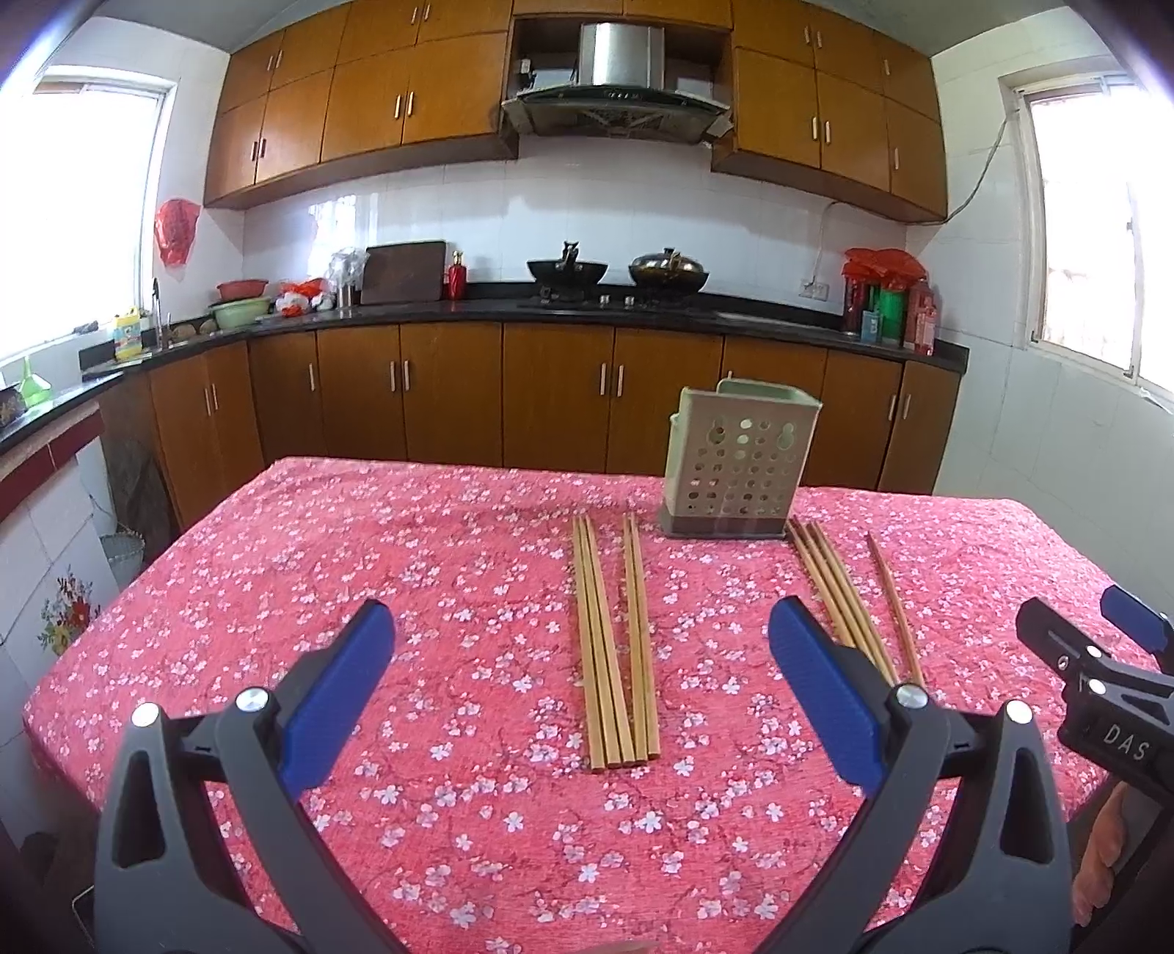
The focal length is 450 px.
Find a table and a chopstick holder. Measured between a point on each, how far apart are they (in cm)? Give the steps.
Table: pixel (221, 588), depth ≈ 27.5 cm
Chopstick holder: pixel (742, 470), depth ≈ 38.7 cm
Gap in the image plane ≈ 45.2 cm
Depth gap = 38.7 - 27.5 = 11.2 cm
Straight-line distance = sqrt(gap in the image plane^2 + depth gap^2) = sqrt(45.2^2 + 11.2^2) = 46.6 cm
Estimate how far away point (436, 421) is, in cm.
156.2
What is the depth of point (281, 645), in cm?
24.1
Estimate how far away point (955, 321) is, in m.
1.41
